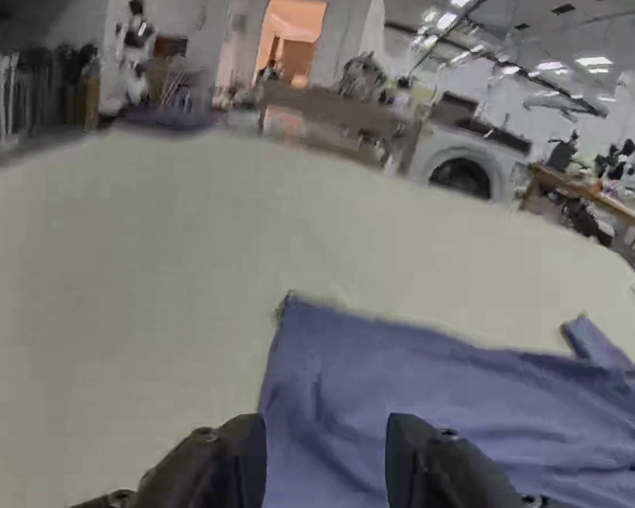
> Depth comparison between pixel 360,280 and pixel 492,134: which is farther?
I think pixel 492,134.
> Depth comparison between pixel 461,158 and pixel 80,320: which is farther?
I think pixel 461,158.
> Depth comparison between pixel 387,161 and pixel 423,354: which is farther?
I think pixel 387,161.
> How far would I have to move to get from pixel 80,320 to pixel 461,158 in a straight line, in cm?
Straight line: 167.3 cm.
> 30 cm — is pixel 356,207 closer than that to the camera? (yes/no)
No
